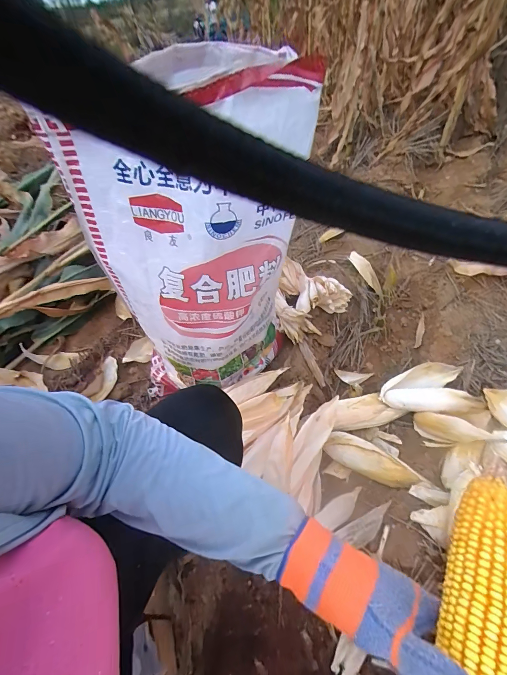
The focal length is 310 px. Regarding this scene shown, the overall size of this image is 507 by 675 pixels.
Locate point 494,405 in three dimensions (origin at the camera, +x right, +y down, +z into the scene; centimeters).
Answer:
(54.2, 15.3, 70.3)

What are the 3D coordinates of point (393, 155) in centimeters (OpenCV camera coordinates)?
(76.2, -99.5, 170.1)

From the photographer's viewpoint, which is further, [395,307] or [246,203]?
[395,307]

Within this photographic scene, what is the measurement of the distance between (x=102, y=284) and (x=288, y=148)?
28.02 inches

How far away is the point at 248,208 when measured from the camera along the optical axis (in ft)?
1.646

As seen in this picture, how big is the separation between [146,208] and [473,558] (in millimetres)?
584

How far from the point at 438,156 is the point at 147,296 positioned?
189.9 cm

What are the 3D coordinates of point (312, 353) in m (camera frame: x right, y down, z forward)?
(0.184, 0.050, 0.980)

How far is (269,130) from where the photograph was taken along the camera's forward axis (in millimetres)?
429

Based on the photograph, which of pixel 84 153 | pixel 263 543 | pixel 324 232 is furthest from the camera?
pixel 324 232

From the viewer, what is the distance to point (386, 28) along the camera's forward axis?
1.466 meters

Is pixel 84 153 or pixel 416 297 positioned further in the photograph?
pixel 416 297

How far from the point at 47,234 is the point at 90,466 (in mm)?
1016

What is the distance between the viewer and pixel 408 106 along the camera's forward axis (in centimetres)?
165.0

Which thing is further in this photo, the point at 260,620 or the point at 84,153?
the point at 260,620

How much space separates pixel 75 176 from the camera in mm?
502

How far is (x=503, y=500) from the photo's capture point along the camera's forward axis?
236 mm

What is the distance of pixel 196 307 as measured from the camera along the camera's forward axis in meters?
0.613

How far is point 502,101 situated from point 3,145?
8.913 feet

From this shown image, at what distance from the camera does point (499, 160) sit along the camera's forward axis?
1586 millimetres

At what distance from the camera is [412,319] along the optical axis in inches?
43.05

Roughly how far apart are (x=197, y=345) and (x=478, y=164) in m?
1.822

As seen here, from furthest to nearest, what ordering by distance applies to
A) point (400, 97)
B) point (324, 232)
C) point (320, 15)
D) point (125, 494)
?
point (320, 15), point (400, 97), point (324, 232), point (125, 494)
